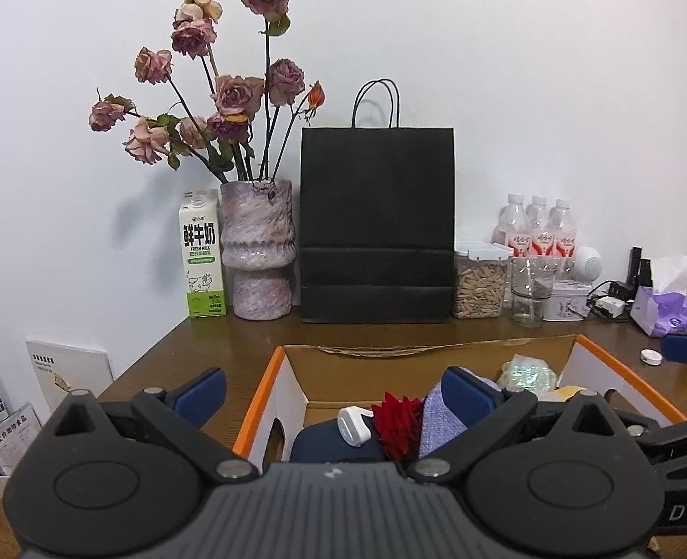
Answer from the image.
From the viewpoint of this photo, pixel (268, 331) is 53.2 centimetres away.
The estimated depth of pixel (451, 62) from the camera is 55.0 centimetres.
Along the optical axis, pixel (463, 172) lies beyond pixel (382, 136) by 10.3 centimetres.
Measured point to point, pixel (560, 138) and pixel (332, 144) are 49.9 centimetres apart.
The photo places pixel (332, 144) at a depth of 51.1 centimetres.
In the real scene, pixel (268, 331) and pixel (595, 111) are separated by 85.0 centimetres, point to point.
